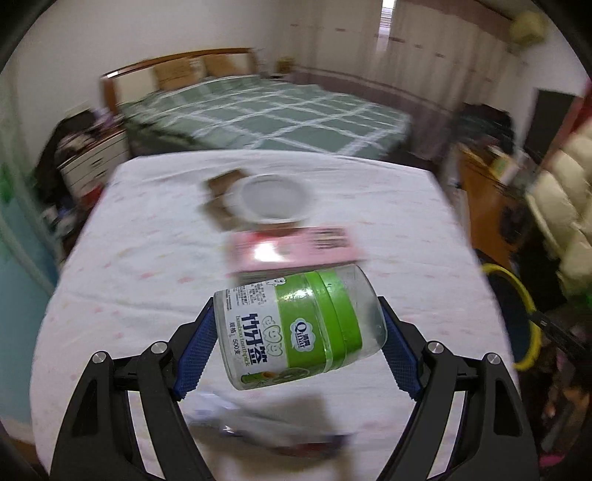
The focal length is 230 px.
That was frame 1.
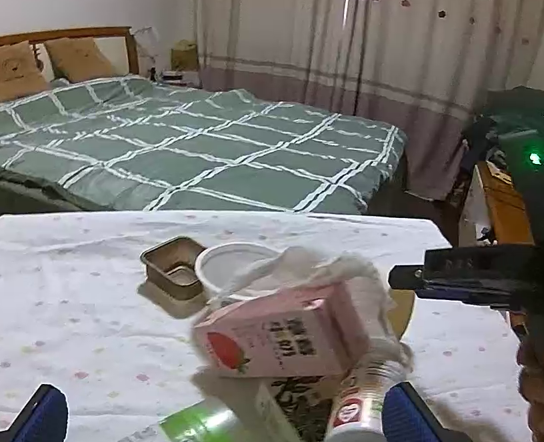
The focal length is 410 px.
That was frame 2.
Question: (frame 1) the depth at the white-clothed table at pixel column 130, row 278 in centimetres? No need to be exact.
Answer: 20

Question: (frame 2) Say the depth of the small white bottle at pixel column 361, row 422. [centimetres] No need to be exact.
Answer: 20

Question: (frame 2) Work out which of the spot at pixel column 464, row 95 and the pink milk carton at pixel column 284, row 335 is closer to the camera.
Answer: pink milk carton at pixel column 284, row 335

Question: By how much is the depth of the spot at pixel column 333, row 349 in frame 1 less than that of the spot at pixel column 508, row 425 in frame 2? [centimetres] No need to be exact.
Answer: 21

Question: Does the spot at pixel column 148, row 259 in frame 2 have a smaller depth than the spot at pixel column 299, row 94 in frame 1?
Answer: yes

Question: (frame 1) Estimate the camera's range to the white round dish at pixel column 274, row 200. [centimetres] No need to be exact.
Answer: 25

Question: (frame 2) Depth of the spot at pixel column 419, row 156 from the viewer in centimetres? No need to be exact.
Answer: 298

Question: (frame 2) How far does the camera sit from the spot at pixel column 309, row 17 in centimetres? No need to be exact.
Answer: 297

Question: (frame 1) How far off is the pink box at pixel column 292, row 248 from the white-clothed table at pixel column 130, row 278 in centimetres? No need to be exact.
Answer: 18

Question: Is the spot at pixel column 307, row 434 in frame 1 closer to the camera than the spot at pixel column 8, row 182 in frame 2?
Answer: yes

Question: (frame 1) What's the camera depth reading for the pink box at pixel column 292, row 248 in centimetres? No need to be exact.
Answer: 20

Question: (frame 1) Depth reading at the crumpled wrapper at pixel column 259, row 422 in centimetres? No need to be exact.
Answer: 13

